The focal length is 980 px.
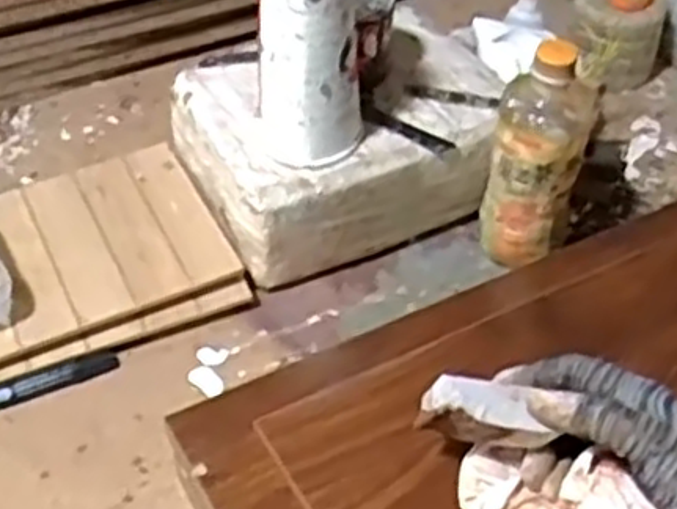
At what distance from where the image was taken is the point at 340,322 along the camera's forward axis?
2.611ft

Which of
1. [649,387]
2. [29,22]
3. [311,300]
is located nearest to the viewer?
[649,387]

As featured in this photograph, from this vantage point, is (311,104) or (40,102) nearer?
(311,104)

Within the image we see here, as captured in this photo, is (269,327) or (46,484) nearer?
(46,484)

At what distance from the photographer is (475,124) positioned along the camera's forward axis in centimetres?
81.9

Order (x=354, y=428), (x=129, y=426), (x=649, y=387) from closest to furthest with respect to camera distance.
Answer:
(x=649, y=387)
(x=354, y=428)
(x=129, y=426)

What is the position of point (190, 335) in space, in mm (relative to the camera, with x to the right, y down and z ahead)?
(-117, 64, 778)

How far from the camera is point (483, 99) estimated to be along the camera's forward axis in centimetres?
84.8

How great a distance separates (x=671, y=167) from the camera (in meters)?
0.945

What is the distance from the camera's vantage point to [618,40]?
3.198 feet

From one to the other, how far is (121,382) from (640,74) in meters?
0.622

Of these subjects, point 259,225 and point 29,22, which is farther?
point 29,22

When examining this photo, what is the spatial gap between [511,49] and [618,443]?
48.3 cm

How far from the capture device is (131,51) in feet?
3.304

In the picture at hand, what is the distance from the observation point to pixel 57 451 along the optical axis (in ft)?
2.300

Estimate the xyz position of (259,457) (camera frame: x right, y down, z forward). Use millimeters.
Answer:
(-49, 128, 618)

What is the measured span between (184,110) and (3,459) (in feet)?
1.063

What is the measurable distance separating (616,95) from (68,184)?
22.06 inches

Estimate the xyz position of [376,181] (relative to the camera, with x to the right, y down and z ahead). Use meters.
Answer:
(0.030, -0.058, 0.785)

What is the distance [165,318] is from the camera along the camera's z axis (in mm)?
772

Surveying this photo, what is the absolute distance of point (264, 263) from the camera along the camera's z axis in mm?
785

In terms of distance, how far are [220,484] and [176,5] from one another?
566 mm

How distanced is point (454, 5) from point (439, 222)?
408 mm
